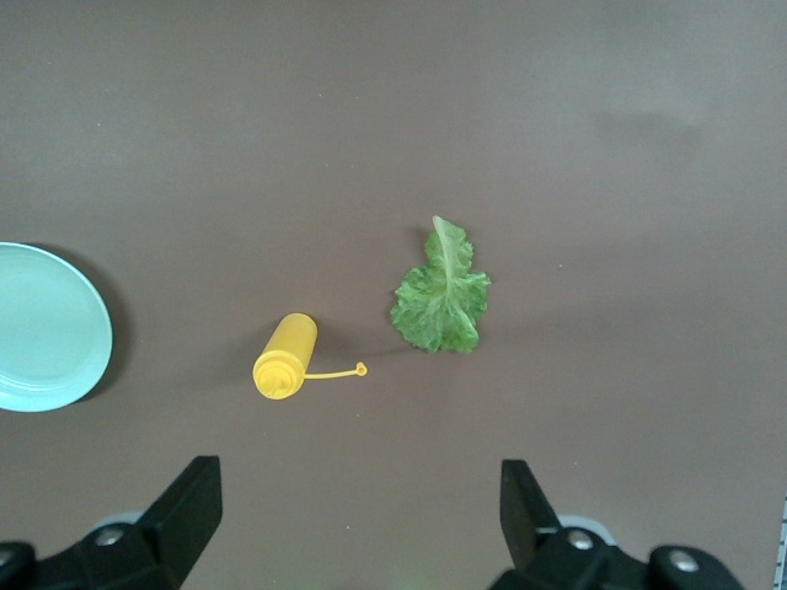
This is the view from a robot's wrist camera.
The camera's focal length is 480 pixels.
<question>depth of the yellow squeeze bottle</question>
<answer>The yellow squeeze bottle appears at a camera distance of 16.8 inches.</answer>
<question>What do the fingertips have to move, sideways, up/down and forward/back, to reach the green lettuce leaf?</question>
<answer>I can touch the green lettuce leaf with my fingertips by moving 2.6 inches to the right, 0.2 inches up and 16.0 inches forward.</answer>
<question>Sighting down the gripper, is the yellow squeeze bottle within 2 inches of that line? (Y/N)</question>
<answer>N</answer>
